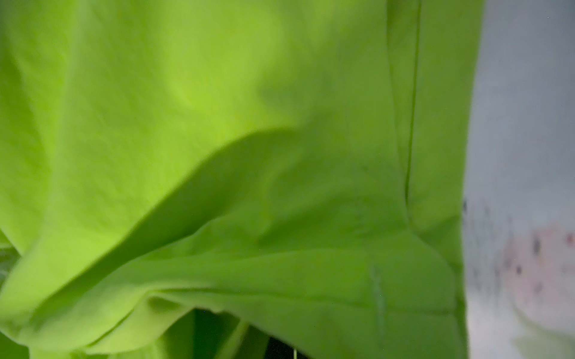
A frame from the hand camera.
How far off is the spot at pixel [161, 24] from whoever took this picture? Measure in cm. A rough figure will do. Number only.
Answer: 8
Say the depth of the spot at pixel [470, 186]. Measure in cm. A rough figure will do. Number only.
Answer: 8
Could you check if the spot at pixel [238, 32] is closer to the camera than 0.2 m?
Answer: yep
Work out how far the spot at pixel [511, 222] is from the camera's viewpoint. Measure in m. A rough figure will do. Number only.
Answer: 0.08
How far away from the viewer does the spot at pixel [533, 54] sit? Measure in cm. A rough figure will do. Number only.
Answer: 7
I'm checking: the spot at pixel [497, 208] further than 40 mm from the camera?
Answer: yep
